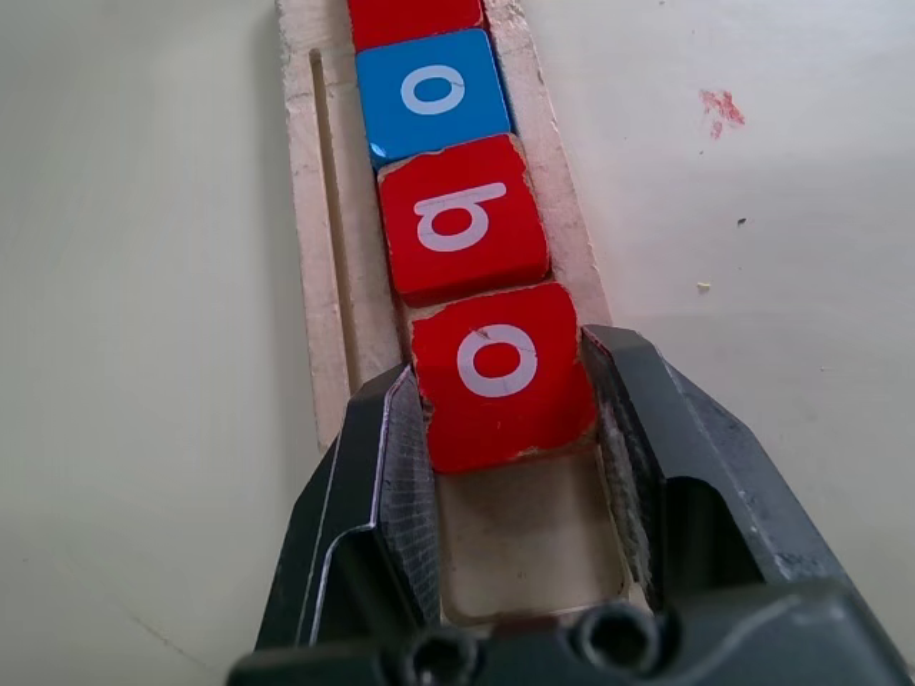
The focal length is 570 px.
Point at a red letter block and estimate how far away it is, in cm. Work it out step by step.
Position in the image: (503, 382)
Edge pixels: (486, 296), (517, 458)
Span in pixels = √((517 - 486)² + (458 - 296)²) = 165 px
Physical span ≈ 3.0 cm
Distance = focal length × physical span / span in pixels = 570 × 3.0 / 165 = 10.4 cm
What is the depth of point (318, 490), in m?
0.069
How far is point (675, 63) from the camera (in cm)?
13.0
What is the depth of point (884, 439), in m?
0.102
